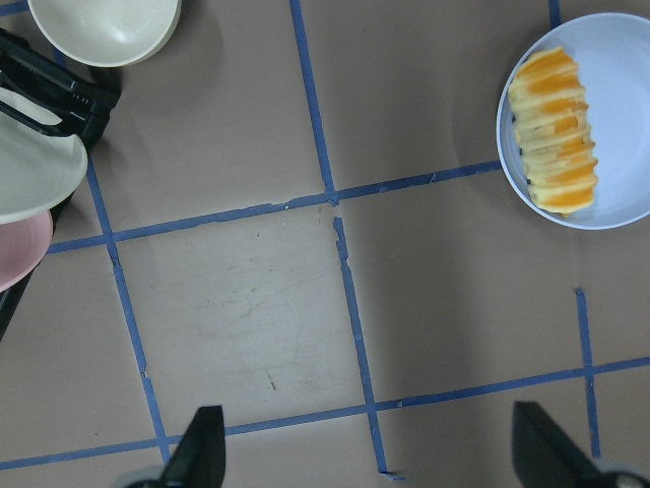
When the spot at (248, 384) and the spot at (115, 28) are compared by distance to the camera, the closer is the spot at (115, 28).
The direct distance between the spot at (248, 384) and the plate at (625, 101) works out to 0.49 m.
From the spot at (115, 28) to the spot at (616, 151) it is 0.51 m.
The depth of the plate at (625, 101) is 0.46 m.
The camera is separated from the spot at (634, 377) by 0.52 m.
